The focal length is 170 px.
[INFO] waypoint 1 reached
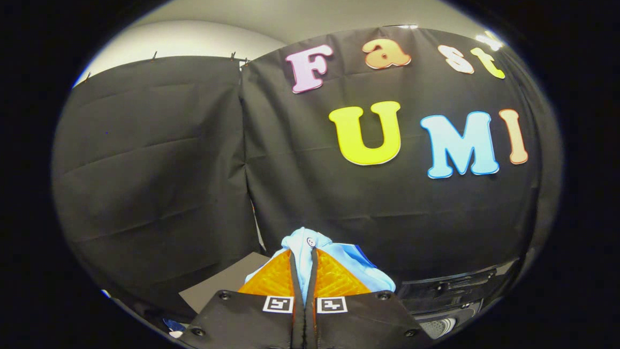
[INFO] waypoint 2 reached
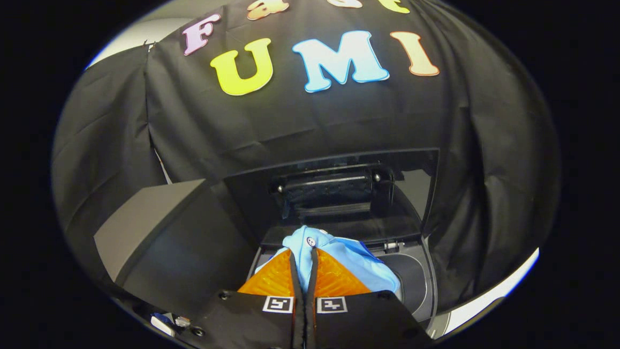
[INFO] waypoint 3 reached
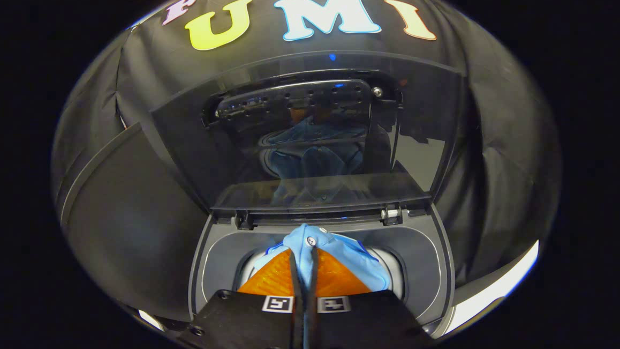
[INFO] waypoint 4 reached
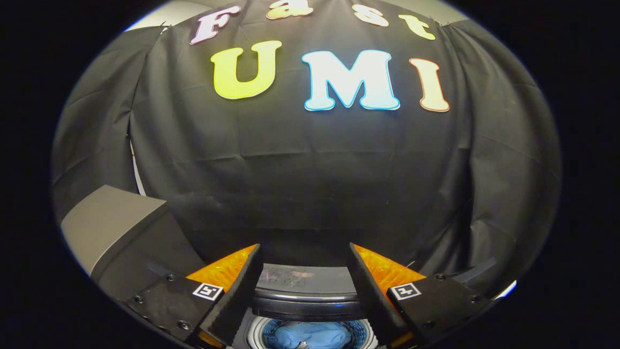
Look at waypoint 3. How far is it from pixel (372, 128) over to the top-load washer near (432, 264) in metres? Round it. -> 0.22
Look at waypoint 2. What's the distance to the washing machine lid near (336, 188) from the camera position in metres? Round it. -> 0.26
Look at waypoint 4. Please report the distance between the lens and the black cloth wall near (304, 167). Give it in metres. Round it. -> 0.68
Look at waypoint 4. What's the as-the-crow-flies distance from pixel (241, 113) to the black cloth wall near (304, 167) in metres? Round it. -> 0.36
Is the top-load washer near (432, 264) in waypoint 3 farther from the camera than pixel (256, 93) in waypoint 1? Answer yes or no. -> No.
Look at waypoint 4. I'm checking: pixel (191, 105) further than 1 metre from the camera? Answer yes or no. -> No.
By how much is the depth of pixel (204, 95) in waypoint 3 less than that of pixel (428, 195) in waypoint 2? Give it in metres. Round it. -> 0.10
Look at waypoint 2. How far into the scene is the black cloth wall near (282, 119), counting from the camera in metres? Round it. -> 0.73
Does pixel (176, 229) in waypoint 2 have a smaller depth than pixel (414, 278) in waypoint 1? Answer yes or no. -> Yes.
